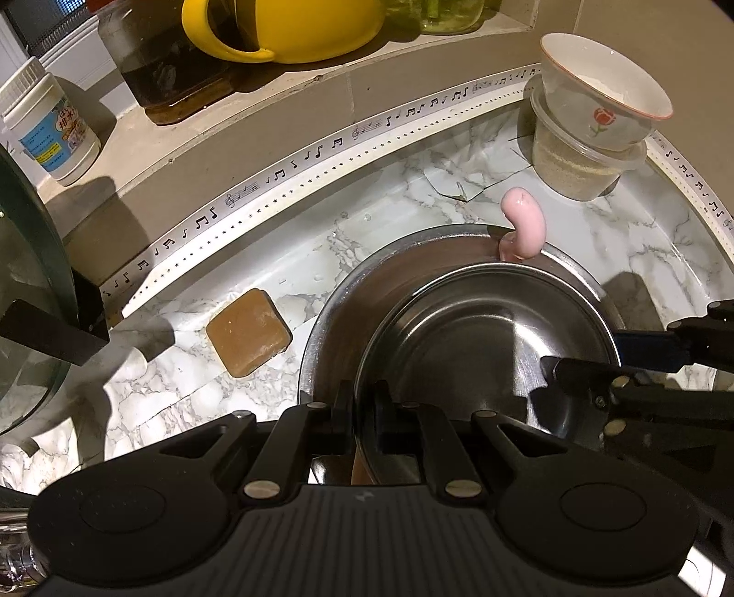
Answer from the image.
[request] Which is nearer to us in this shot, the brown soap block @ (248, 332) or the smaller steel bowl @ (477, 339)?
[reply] The smaller steel bowl
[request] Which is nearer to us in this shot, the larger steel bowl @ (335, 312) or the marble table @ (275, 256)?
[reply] The larger steel bowl
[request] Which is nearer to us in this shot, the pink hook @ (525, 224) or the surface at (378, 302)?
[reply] The pink hook @ (525, 224)
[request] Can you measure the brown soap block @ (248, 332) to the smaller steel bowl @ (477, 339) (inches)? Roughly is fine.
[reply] 6 inches
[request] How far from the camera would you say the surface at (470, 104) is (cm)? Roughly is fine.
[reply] 24 centimetres
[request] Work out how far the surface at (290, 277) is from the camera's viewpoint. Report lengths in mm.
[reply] 248 millimetres
